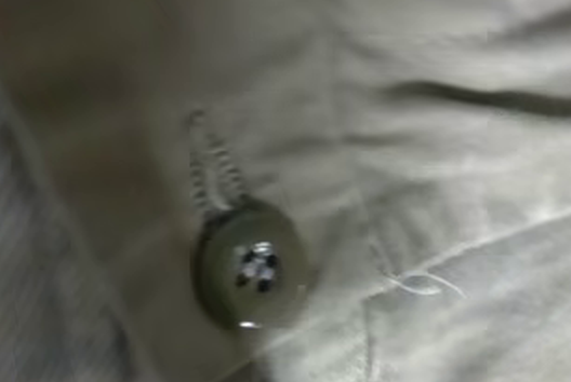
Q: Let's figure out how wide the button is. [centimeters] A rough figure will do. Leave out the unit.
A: 2
